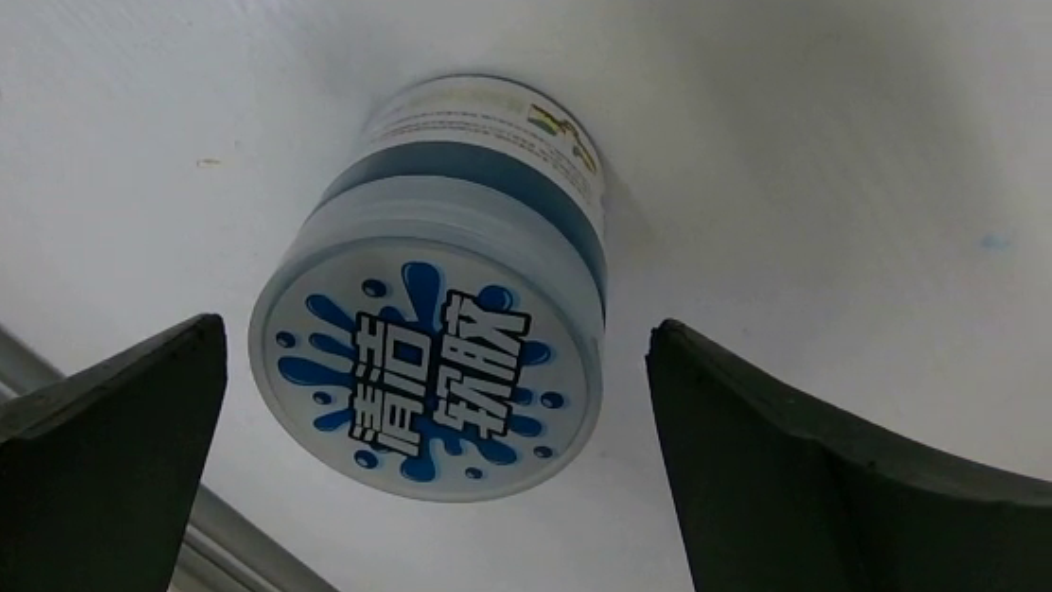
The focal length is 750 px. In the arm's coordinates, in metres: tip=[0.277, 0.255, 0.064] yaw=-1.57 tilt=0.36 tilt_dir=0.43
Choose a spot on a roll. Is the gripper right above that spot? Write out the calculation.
Roll: pixel (432, 367)
Where the gripper would land: (434, 333)
Error right in the image ≈ 0.003 m
Error up in the image ≈ 0.009 m, ignoring height (the point only appears below the landing spot because of the viewpoint)
Image right, in the arm's axes = (cos(yaw), sin(yaw)) = (cos(-1.57), sin(-1.57)) = (0.001, -1.000)
Image up, in the arm's axes = (-sin(yaw), cos(yaw)) = (1.000, 0.001)
Move = error right × image right + error up × image up = 0.003 × (0.001, -1.000) + 0.009 × (1.000, 0.001) = (0.009, -0.003) m
New position = tip + move = (0.277, 0.255) + (0.009, -0.003) = (0.286, 0.252) m
Length of the move = √(0.009² + (-0.003)²) = 0.009 m
Lined up (within 0.02 m)? 0.009 < 0.02, so yes
